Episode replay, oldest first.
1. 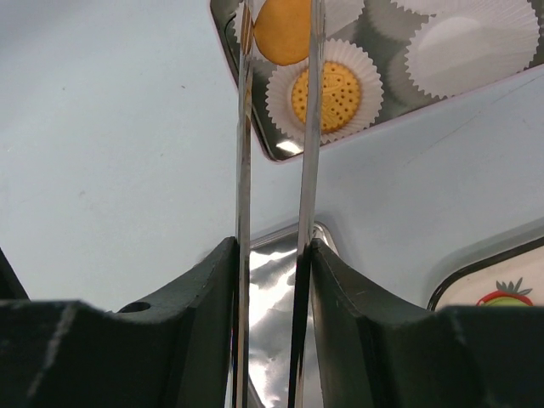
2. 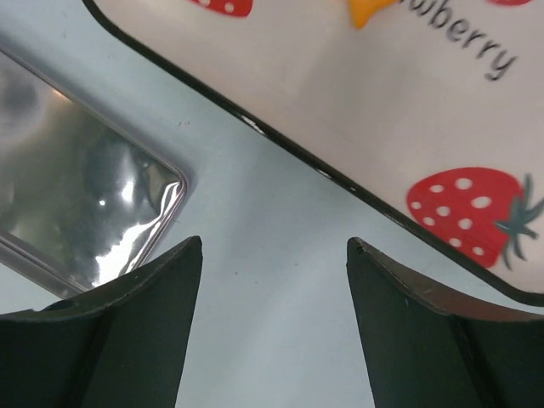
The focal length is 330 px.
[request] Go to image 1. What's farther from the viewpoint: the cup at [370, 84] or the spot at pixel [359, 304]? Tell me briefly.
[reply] That would be the cup at [370, 84].
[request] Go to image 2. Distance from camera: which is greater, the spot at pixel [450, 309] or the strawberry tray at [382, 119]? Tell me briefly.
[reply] The strawberry tray at [382, 119] is further.
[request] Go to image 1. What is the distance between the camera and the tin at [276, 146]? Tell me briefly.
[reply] Somewhere near 25.4 cm.
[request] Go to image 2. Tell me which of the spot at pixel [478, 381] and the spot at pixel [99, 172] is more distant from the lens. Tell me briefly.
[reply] The spot at pixel [99, 172] is farther.
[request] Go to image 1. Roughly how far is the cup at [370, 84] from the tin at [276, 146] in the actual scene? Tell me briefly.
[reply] roughly 7.9 cm
